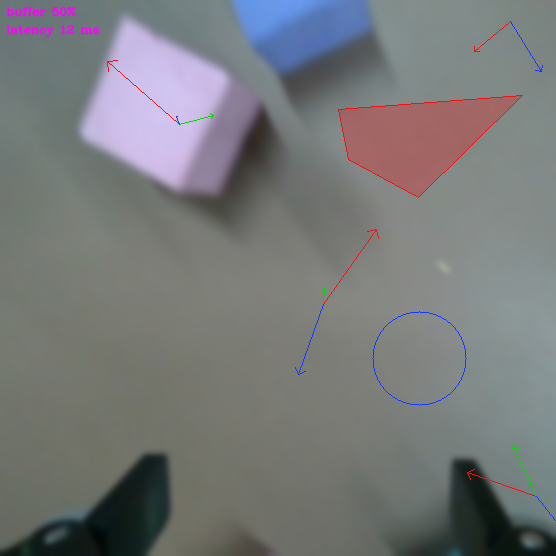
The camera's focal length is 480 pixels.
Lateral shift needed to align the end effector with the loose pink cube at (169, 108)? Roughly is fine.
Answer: Left: 3 in.
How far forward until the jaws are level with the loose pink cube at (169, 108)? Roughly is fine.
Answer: 3 in.
